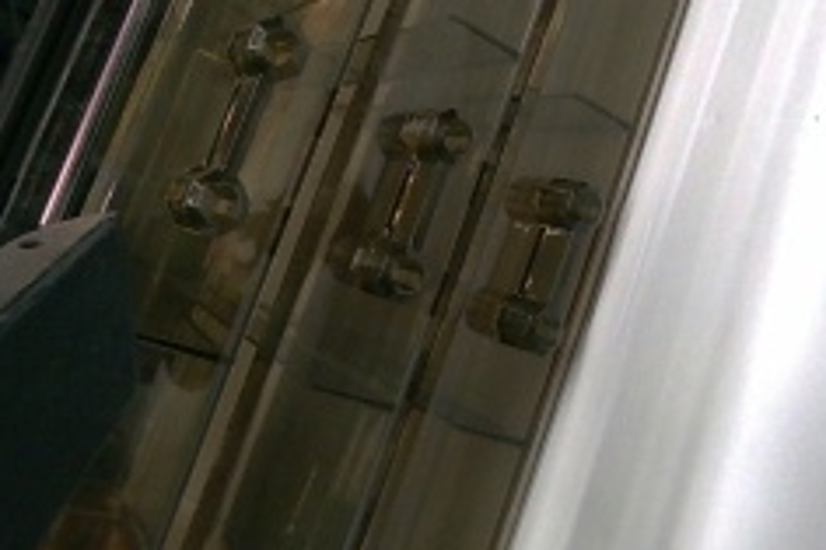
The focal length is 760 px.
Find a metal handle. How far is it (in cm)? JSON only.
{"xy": [554, 204], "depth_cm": 15.1}
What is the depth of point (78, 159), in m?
0.11
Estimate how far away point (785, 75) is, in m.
0.15
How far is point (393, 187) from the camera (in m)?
0.14
